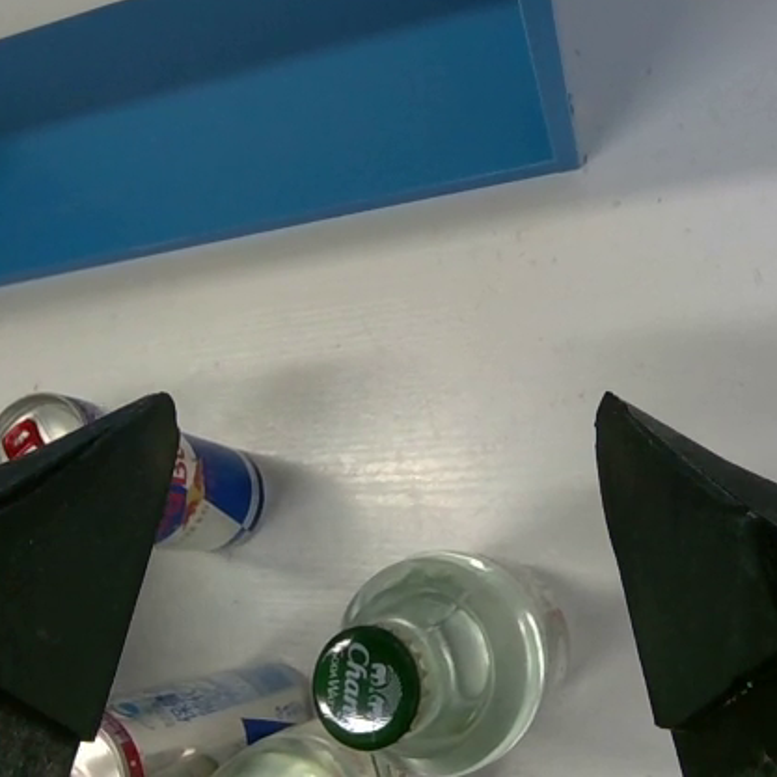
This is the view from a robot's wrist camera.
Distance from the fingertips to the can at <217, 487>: 0.21 m.
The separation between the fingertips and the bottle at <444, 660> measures 0.08 m.
